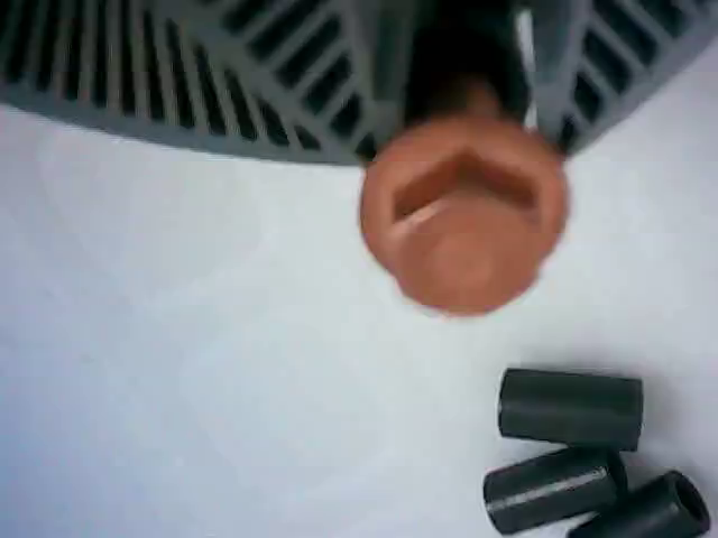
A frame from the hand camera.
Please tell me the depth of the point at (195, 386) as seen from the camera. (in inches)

About 9.4 inches

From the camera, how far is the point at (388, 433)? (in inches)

About 9.5 inches

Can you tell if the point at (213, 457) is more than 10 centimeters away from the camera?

Yep

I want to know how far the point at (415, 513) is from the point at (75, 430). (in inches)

About 6.1 inches

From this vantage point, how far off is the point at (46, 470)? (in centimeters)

About 21.4 centimeters

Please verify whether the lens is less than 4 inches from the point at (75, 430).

Nope

